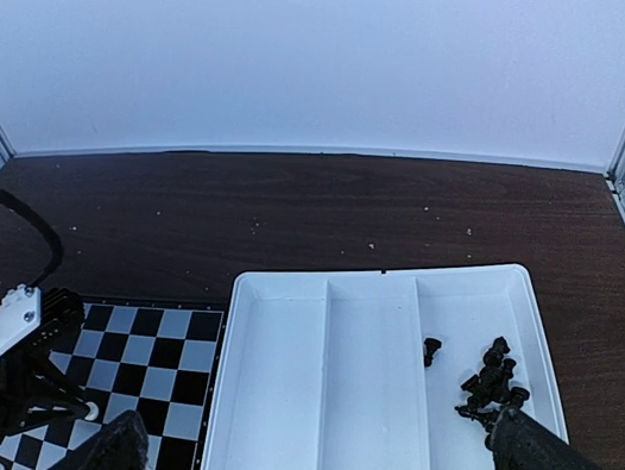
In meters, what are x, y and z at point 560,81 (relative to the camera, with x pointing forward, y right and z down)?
(0.427, 0.321, -0.196)

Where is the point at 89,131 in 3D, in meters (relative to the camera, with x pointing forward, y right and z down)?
(0.647, -0.410, -0.188)

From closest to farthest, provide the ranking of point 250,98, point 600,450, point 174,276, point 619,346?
1. point 600,450
2. point 619,346
3. point 174,276
4. point 250,98

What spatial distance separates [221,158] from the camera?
1.891 feet

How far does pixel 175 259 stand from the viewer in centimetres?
45.0

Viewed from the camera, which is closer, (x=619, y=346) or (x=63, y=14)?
(x=619, y=346)

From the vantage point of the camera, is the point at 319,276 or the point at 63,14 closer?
the point at 319,276

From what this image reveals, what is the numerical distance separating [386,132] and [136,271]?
378 millimetres

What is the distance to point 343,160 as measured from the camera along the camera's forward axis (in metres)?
0.540

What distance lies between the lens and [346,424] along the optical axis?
0.304 m

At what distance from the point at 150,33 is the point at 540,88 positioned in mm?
539

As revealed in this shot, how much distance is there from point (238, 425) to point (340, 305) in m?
0.147

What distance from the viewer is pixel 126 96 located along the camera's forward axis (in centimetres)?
57.8

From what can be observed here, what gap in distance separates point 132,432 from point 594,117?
60.3 centimetres

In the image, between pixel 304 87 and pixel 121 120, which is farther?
pixel 121 120

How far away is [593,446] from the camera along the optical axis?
0.829 ft

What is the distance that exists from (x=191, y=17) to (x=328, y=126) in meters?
0.246

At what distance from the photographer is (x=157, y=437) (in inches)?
11.57

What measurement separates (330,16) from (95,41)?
0.366 meters

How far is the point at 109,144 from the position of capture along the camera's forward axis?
659 mm

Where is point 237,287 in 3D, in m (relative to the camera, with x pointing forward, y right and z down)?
(0.364, -0.069, 0.048)

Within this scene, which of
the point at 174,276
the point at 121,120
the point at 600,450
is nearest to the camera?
the point at 600,450

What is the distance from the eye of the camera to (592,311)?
339 mm
